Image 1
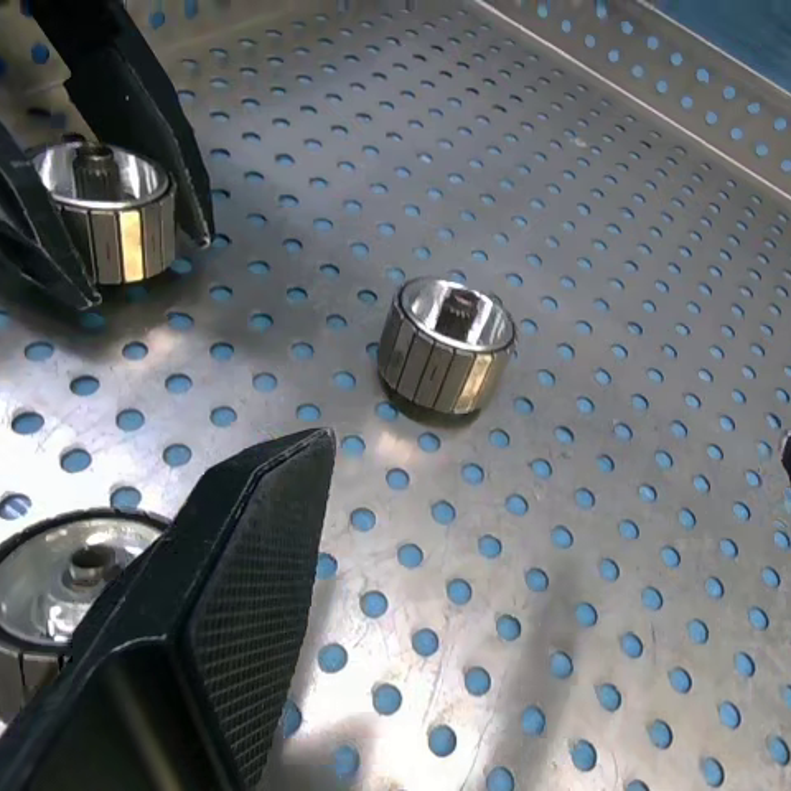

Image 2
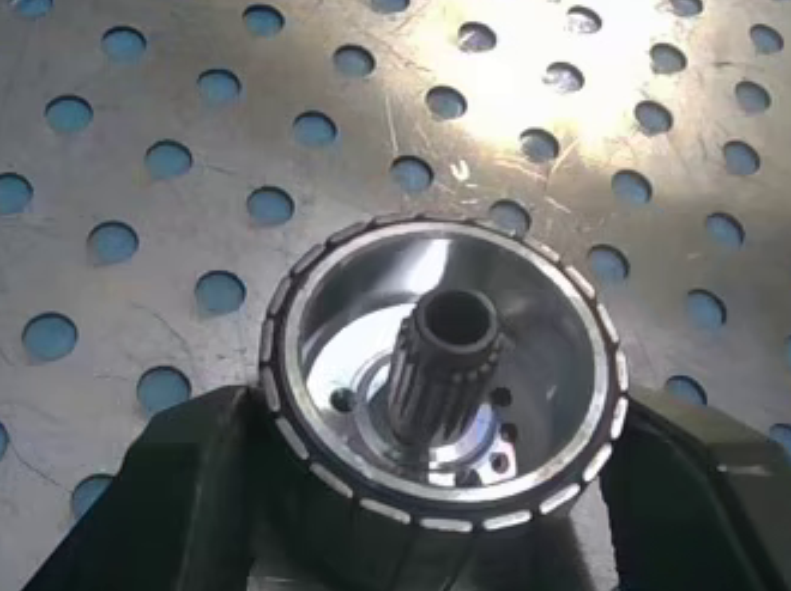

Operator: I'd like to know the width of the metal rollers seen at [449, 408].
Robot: roughly 0.4 inches
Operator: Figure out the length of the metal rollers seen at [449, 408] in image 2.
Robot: roughly 0.7 inches
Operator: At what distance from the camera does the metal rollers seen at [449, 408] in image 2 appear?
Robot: roughly 3.7 inches
